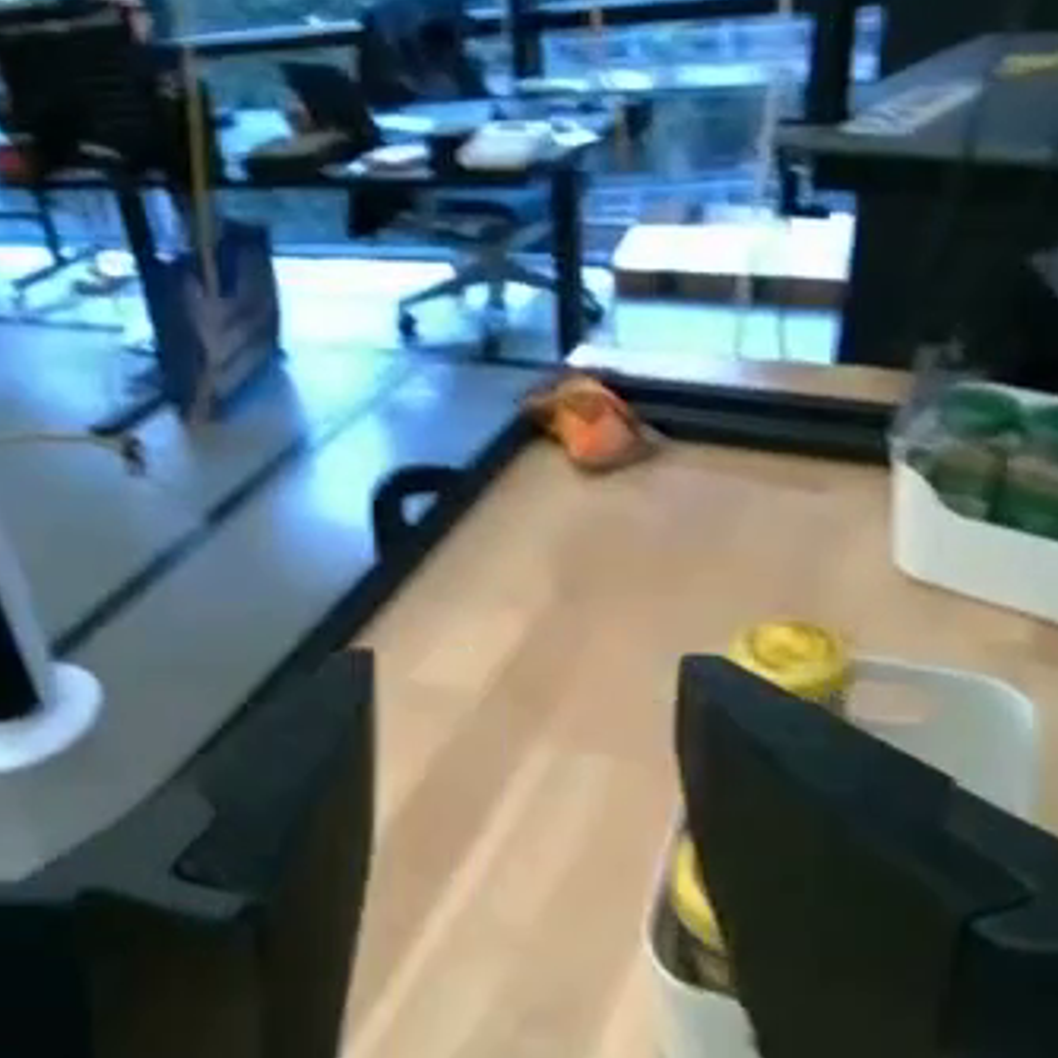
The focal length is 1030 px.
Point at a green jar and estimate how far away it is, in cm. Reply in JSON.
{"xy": [964, 448], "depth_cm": 61.9}
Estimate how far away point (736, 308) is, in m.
3.080
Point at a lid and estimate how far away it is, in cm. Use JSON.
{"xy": [790, 654], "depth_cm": 44.1}
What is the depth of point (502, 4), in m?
3.463
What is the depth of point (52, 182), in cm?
255.9
